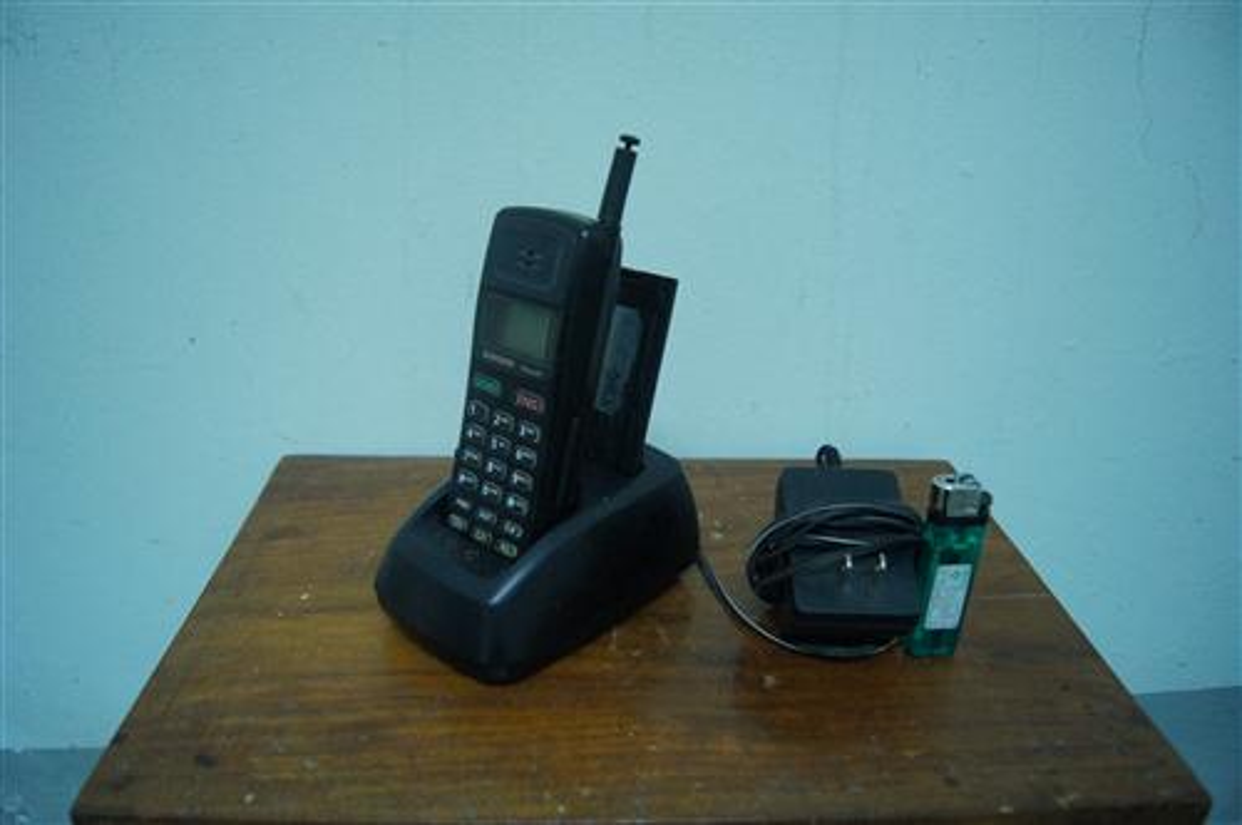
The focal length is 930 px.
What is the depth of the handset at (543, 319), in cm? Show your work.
Edges: (619, 138), (550, 526)
Physical size ≈ 15.9 cm
Apparent size = √((619 − 550)² + (526 − 138)²) = 394 px
Distance from the camera = focal length × physical size / apparent size = 930 × 15.9 / 394 = 37.5 cm
